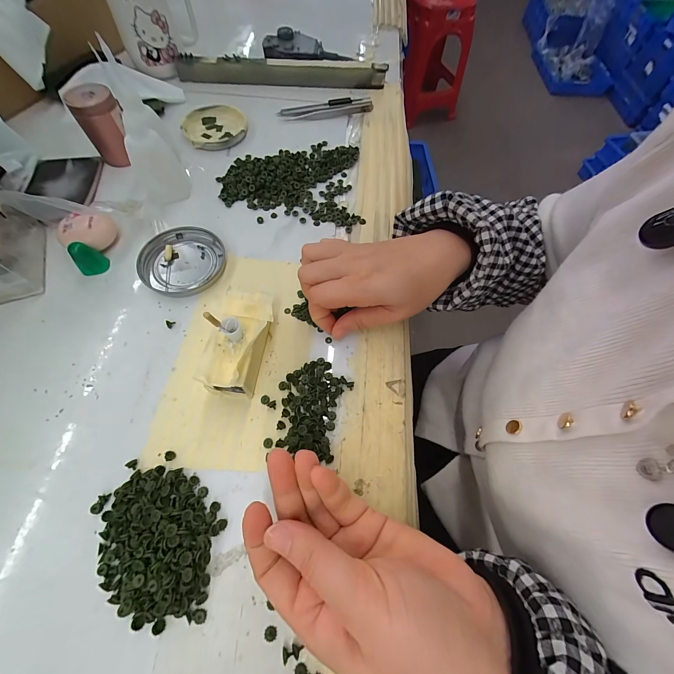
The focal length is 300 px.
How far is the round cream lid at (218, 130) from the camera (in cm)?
38.6
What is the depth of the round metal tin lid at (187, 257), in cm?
29.2
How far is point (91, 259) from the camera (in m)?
0.27
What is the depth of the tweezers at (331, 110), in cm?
41.3
